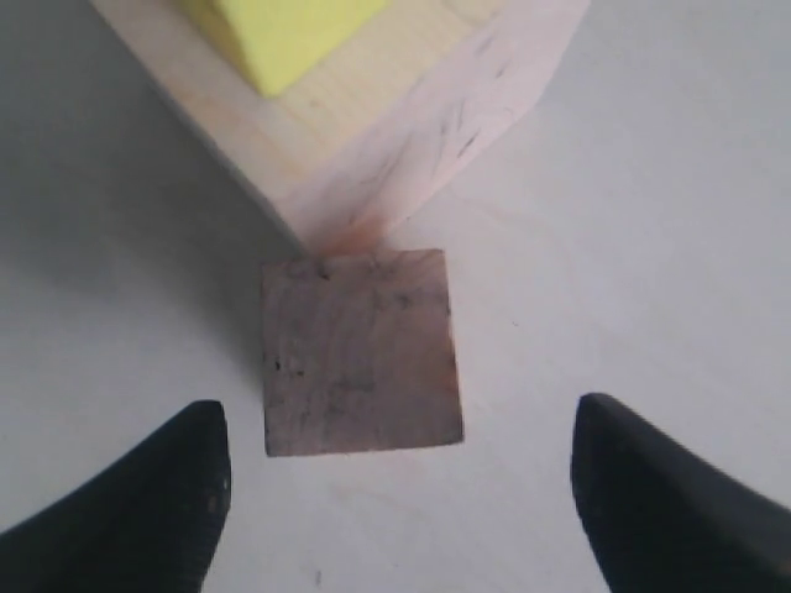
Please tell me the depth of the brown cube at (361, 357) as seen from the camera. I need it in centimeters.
11.9 cm
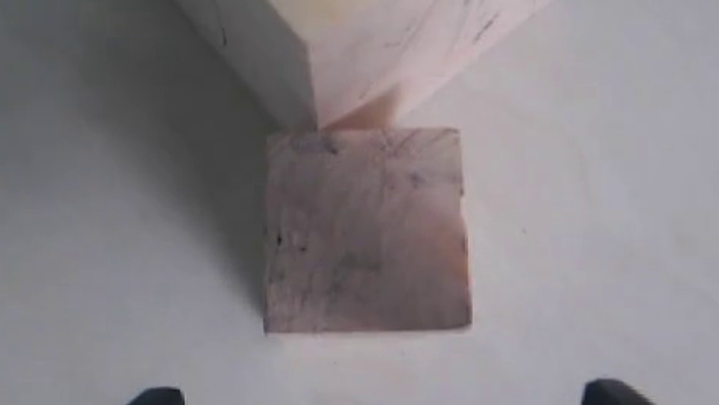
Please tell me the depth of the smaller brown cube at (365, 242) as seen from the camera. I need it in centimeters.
14.1 cm
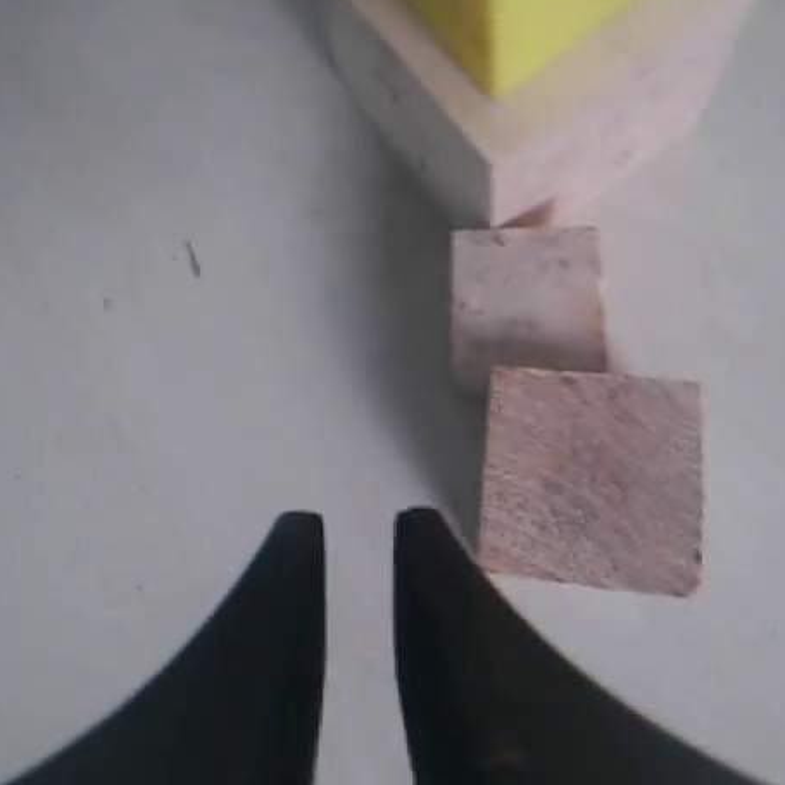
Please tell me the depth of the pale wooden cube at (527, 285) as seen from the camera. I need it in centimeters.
22.0 cm
